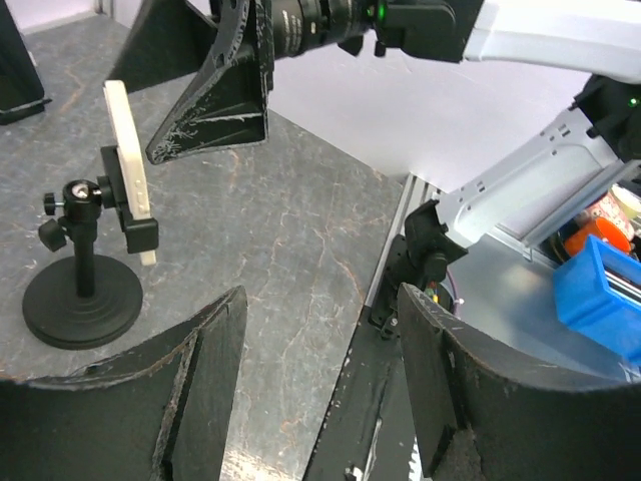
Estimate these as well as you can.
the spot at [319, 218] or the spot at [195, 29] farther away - the spot at [319, 218]
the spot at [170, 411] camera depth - 0.076 m
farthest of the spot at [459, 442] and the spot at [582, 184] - the spot at [582, 184]
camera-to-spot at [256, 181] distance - 0.652 m
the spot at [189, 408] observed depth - 0.087 m
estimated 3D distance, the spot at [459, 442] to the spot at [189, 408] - 0.058 m
